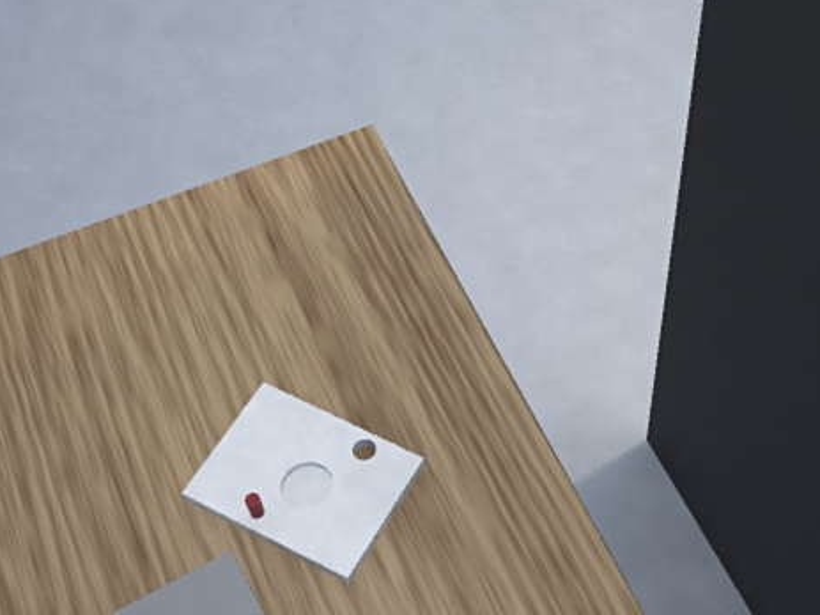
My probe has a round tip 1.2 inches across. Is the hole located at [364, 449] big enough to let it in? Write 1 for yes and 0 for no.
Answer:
0
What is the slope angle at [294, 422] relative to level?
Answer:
0°
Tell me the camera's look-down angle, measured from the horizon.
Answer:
55°
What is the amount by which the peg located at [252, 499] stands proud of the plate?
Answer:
0.8 inches
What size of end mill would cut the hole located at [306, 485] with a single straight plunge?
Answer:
1.5 inches
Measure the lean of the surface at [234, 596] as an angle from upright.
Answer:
90°
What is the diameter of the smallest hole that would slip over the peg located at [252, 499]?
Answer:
0.4 inches
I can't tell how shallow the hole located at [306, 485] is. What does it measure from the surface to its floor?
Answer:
0.3 inches
